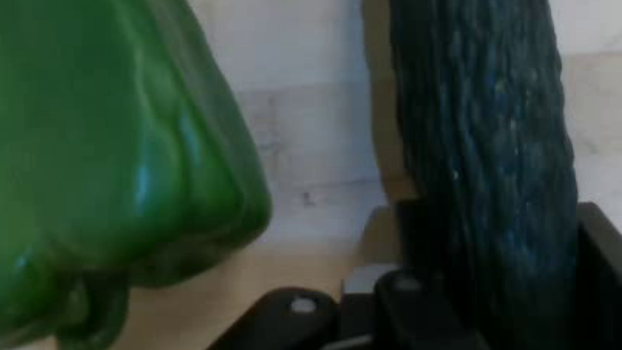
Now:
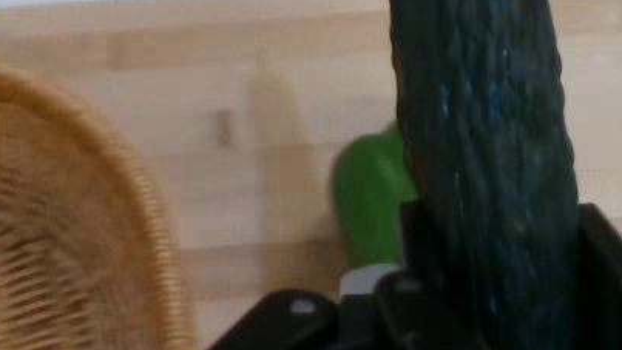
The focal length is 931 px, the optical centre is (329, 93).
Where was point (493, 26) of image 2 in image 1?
moved
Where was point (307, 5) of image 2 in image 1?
out of view
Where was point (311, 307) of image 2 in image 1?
on the gripper
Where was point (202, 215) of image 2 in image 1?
out of view
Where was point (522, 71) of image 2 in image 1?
moved
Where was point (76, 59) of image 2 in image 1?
out of view
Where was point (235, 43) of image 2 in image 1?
out of view
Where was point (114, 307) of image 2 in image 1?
out of view
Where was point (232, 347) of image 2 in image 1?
on the gripper
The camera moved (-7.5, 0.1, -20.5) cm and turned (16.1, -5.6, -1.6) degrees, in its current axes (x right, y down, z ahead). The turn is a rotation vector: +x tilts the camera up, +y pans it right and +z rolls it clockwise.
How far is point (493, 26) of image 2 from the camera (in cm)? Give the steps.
Match in image 1: it moved, so can't triangulate
Estimated depth ≈ 15.1 cm
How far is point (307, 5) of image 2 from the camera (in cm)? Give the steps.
Match in image 1: out of view, so can't triangulate
Estimated depth ≈ 47.7 cm
